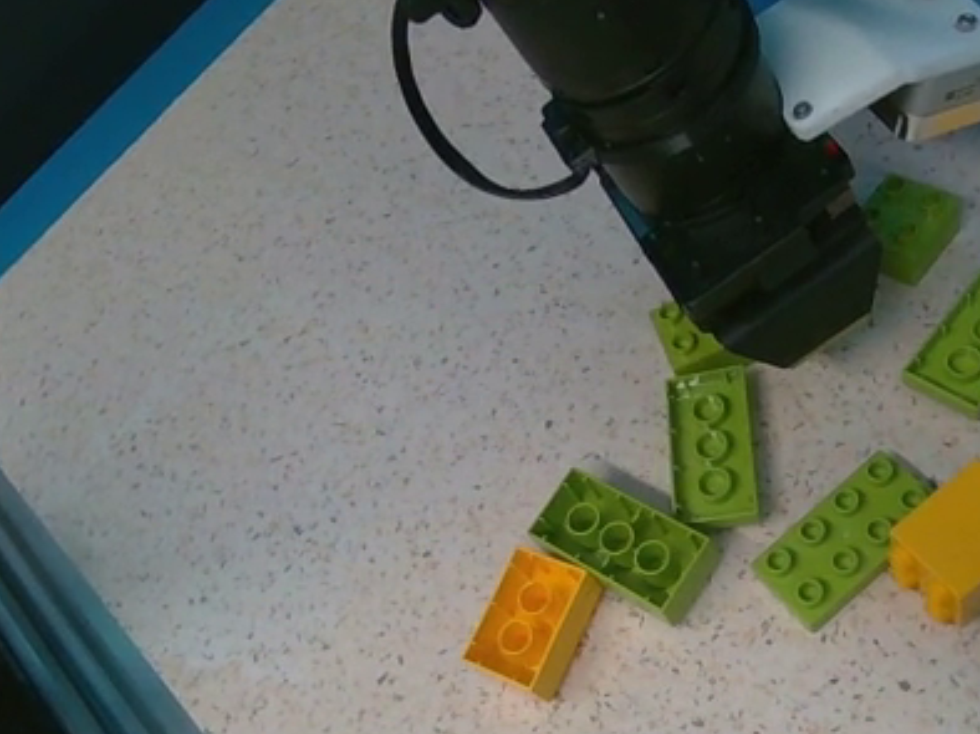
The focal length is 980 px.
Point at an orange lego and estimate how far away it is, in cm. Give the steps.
Position in the image: (533, 618)
Edges: (507, 679), (565, 563)
Size in pixels = sqrt((565 - 507)^2 + (679 - 563)^2) = 130 px
Real size ≈ 4.7 cm
Distance from the camera = focal length * real size / size in pixels = 980 * 4.7 / 130 = 35.4 cm
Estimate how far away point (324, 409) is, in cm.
45.7
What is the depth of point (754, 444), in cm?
37.4
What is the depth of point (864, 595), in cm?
33.9
